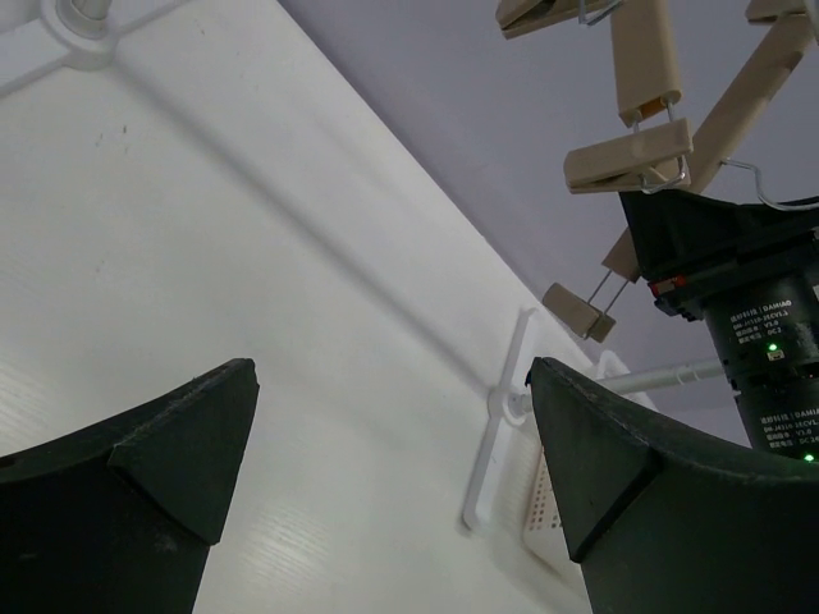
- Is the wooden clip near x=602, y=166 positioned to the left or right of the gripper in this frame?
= right
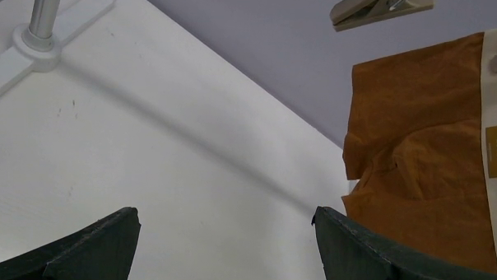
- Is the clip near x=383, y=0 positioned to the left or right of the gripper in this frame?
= right
